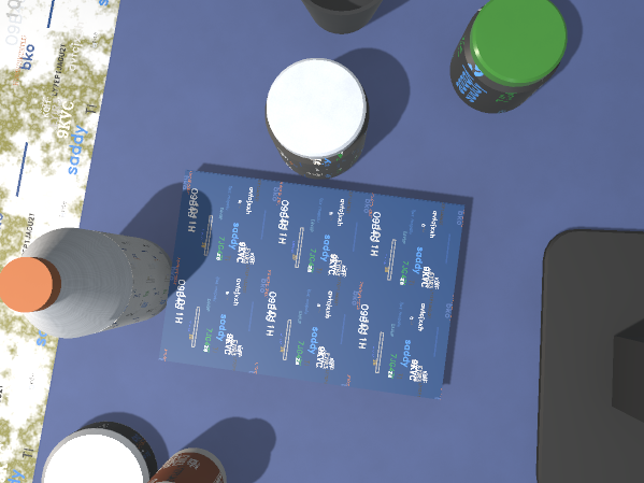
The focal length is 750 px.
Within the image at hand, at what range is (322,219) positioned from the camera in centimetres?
57.8

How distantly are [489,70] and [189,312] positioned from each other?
11.22 inches

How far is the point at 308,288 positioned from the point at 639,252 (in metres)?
0.262

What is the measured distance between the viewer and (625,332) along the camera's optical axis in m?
0.589

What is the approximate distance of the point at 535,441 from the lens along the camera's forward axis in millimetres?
598

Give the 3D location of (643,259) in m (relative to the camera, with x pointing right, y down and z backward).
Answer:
(0.252, 0.014, -0.591)

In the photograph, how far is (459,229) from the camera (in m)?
0.575

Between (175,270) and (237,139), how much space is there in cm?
12.0

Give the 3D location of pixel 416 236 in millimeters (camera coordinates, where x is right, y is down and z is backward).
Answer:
(73, -4, -575)

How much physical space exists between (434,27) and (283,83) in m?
0.175

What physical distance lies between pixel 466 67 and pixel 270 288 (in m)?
0.220

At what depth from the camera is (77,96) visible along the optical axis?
1493mm

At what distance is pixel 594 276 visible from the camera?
0.591 meters

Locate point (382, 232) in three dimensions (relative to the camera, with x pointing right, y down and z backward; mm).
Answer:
(46, -7, -576)

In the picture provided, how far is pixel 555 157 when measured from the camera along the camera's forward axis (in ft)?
1.987

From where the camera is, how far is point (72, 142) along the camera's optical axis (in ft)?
4.888

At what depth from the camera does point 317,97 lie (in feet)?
1.649
